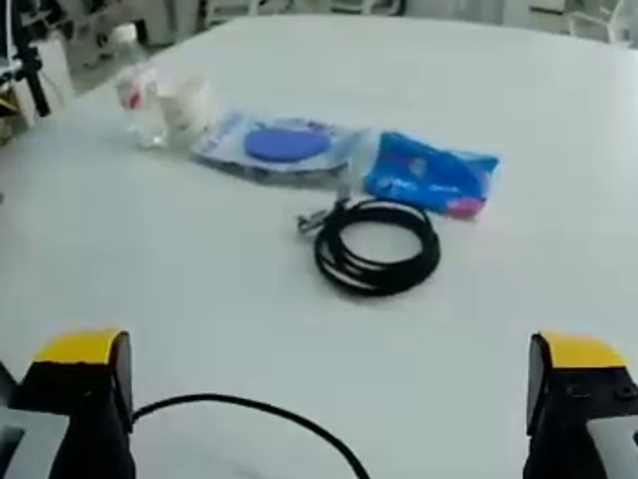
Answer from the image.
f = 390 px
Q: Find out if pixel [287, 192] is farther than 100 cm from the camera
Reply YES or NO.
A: NO
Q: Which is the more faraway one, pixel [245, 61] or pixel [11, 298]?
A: Pixel [245, 61]
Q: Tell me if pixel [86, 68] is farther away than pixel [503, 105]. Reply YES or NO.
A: YES
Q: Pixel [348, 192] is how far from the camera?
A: 40.1 cm
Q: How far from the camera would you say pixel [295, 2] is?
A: 326.2 cm
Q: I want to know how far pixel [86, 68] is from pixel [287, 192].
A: 474.5 cm
